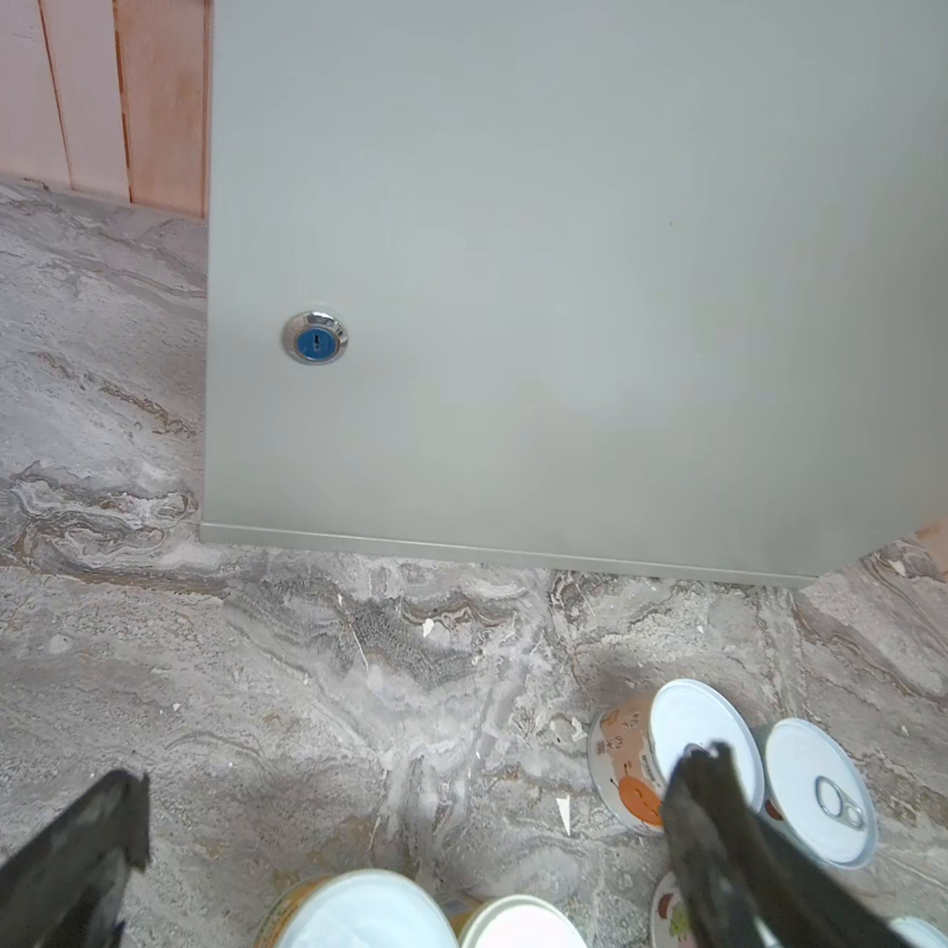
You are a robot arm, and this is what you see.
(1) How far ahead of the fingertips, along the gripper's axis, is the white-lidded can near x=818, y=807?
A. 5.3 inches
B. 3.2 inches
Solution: A
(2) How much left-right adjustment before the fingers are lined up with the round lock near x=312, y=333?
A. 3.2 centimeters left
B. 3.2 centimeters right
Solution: A
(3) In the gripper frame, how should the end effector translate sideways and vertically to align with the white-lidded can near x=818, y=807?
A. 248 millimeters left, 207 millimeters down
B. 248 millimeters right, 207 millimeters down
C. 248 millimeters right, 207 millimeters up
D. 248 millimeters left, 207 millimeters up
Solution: B
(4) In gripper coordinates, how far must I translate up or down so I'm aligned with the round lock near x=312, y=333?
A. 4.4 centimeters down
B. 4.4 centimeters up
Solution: B
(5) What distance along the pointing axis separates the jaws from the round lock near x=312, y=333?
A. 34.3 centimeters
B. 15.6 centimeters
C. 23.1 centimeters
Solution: B
